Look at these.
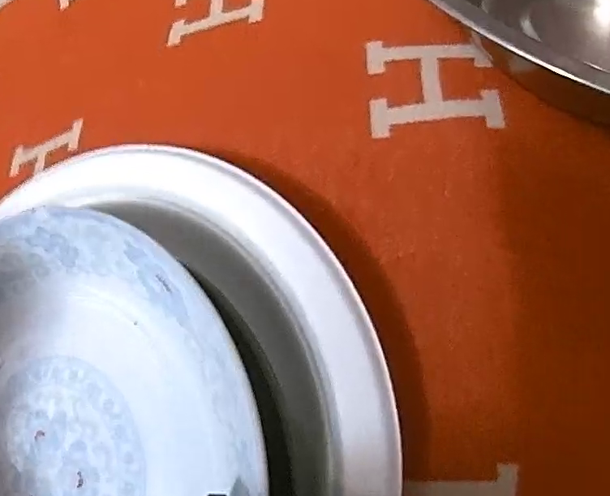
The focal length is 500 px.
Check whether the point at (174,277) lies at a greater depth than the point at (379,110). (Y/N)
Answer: N
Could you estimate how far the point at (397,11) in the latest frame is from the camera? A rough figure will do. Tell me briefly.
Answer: 18 cm or so.
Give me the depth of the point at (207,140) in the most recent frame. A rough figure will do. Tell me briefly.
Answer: Roughly 18 cm from the viewpoint.
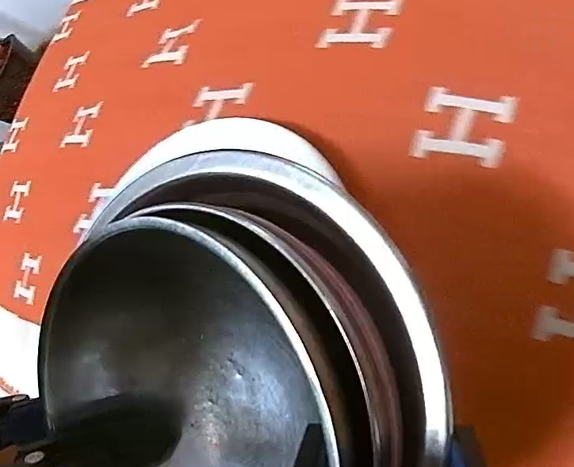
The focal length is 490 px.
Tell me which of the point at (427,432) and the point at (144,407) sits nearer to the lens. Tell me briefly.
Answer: The point at (427,432), I think.
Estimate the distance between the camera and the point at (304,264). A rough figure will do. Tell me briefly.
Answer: Somewhere near 11 cm.
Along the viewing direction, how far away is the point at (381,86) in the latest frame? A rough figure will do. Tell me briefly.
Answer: Maybe 27 cm.
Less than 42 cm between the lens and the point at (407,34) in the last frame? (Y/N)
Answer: Y
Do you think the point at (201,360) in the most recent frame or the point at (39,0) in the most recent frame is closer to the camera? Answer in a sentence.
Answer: The closer one is the point at (201,360) in the most recent frame.
